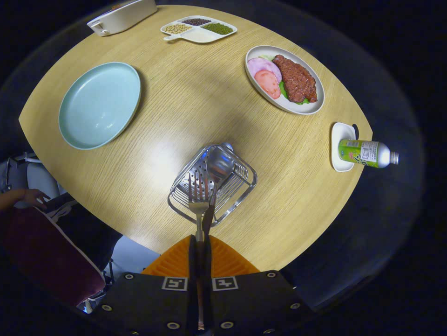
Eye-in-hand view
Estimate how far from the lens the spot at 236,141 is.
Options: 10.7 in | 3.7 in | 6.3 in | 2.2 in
10.7 in
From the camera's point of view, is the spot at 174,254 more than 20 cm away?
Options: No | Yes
No
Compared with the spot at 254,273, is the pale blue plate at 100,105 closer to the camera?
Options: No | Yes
No
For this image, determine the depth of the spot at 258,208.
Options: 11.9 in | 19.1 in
11.9 in
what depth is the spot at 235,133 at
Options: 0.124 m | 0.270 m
0.270 m
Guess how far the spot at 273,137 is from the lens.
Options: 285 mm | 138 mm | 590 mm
285 mm
